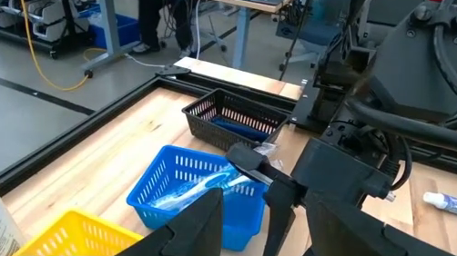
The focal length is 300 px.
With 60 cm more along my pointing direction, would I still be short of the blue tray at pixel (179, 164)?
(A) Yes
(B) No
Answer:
B
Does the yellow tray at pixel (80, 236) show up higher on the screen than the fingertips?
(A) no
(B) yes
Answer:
A
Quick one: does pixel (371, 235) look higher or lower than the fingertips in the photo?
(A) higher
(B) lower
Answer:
B
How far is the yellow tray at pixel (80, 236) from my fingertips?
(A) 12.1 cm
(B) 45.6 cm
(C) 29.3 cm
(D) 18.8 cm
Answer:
C
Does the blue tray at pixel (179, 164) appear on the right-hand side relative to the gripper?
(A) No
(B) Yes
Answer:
A
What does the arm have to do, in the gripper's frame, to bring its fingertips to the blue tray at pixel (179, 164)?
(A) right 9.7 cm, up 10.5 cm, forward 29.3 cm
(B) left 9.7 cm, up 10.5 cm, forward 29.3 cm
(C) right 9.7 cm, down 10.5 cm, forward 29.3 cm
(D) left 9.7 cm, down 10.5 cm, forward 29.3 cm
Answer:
D
